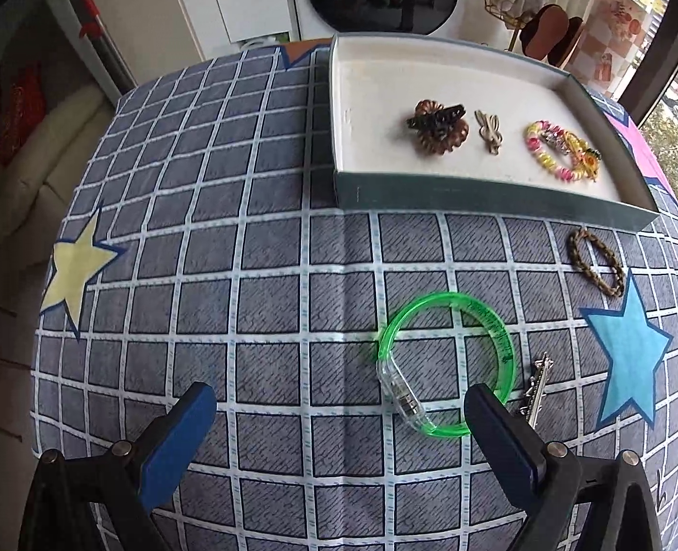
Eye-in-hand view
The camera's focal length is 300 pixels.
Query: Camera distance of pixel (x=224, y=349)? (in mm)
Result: 160 mm
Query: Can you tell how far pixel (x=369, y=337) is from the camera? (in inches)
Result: 6.2 in
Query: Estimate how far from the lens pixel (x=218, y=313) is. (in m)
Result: 0.168 m
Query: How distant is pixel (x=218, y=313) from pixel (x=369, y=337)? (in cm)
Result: 9.0 cm
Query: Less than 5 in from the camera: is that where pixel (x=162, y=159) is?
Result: no
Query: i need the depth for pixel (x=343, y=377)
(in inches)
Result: 6.0 in
